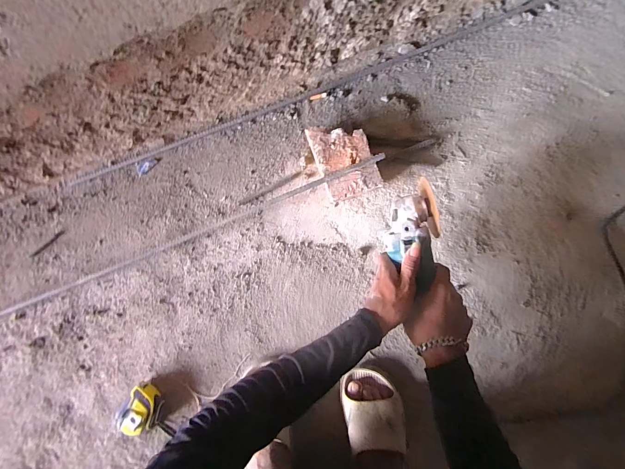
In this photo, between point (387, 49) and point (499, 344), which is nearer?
point (499, 344)

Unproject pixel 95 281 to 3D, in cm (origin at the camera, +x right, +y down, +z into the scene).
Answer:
(-43.7, 9.6, 58.6)

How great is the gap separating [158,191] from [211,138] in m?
0.158

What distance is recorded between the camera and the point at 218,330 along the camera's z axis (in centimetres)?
56.1

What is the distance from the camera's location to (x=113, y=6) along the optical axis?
33.8cm

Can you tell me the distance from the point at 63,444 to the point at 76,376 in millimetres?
133

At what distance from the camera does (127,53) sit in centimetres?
40.8

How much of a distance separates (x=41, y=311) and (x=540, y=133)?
1.058m

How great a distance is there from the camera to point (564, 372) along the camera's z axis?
1.703 ft

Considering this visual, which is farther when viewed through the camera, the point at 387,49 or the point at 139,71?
the point at 387,49

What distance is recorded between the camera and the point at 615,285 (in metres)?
0.516

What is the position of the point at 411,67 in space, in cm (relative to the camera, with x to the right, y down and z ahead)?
(20.4, -34.4, 59.7)

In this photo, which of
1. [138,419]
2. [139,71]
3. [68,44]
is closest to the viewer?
[68,44]

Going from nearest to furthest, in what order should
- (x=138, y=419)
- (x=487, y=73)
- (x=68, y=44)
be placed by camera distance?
(x=68, y=44), (x=138, y=419), (x=487, y=73)

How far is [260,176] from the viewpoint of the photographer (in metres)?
0.590

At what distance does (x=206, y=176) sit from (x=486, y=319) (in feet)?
1.998

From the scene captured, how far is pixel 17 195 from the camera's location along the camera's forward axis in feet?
1.993

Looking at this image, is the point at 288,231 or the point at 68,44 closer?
the point at 68,44

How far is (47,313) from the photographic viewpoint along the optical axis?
590 millimetres

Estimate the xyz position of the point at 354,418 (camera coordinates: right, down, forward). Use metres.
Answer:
(0.070, 0.309, 0.486)

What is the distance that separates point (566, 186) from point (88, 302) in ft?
3.140

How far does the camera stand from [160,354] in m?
0.562

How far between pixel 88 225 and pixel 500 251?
2.714 feet
